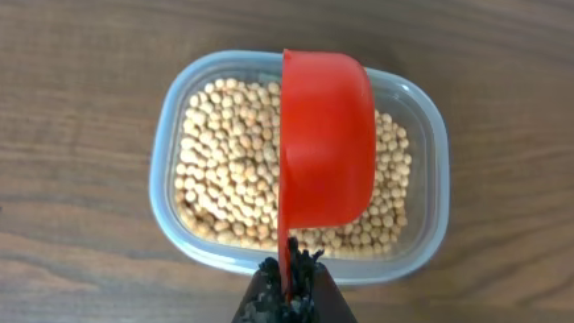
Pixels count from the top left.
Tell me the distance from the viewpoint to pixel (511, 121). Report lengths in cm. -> 34.4
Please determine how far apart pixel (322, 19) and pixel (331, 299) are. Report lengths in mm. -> 294
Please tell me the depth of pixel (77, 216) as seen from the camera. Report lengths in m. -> 0.274
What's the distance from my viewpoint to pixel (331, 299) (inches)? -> 3.0
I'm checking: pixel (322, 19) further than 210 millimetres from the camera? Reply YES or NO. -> YES
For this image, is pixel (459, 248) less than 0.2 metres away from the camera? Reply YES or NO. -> NO
